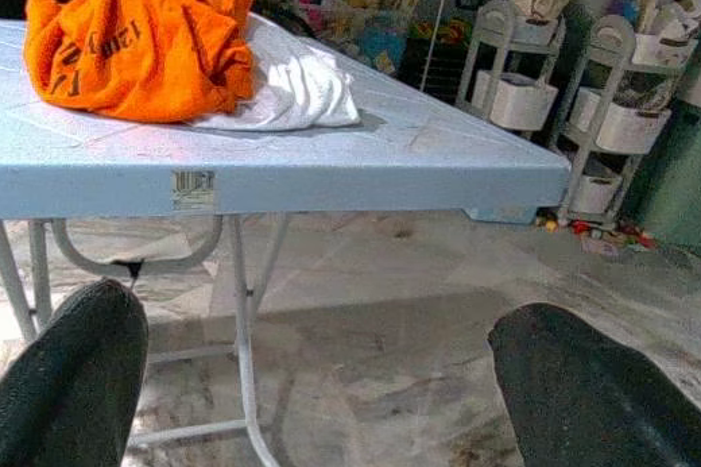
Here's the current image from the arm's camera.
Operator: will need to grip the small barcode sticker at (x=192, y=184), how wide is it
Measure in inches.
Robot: 1.2
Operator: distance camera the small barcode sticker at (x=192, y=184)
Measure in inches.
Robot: 16.3
